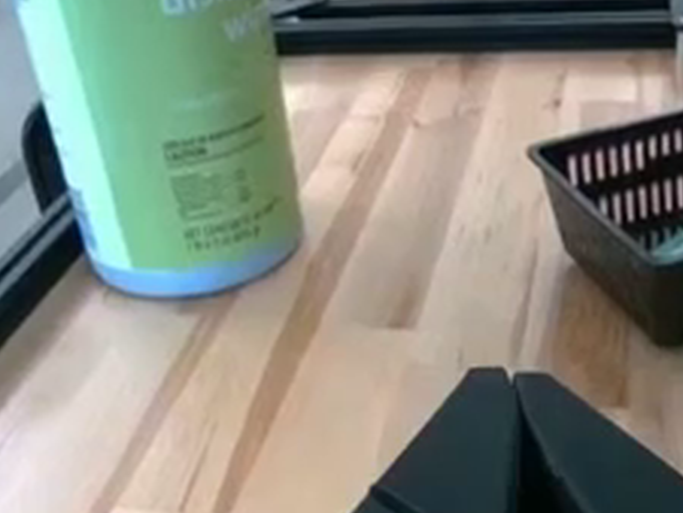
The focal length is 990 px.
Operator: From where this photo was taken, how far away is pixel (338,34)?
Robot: It's about 29 inches away.
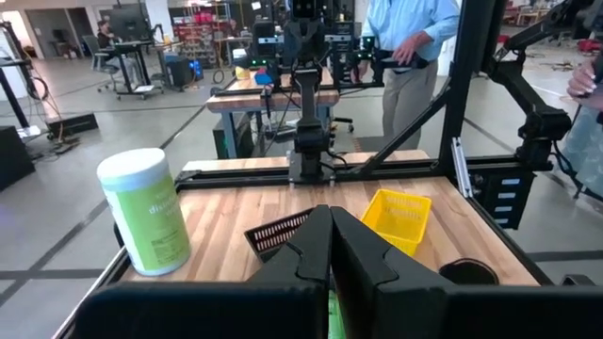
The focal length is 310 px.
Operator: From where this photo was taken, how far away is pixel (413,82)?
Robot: It's about 66 inches away.
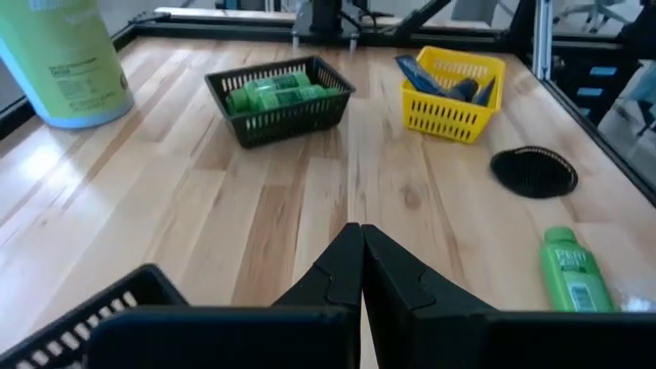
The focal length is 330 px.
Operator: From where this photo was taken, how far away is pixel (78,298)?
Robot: It's about 10 inches away.
